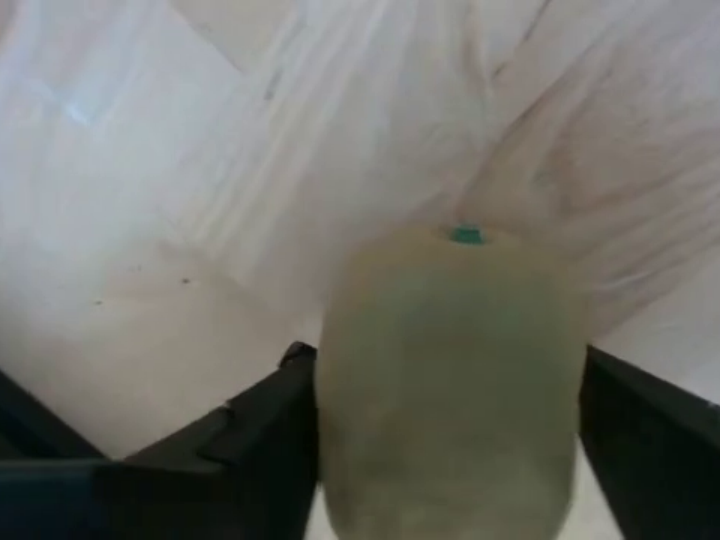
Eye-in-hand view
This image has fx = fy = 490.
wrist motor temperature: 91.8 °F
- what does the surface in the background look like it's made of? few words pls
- light-coloured wood
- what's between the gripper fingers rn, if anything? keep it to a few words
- a rounded, dull green-tan object
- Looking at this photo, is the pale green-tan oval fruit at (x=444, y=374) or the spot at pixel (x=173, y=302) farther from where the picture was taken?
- The spot at pixel (x=173, y=302).
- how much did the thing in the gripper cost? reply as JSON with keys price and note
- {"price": null, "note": "can't tell the price from a photo"}
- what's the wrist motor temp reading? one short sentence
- The wrist motor temperature reads 91.8 °F.
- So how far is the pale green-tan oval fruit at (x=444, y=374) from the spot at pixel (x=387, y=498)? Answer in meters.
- ~0.024 m.
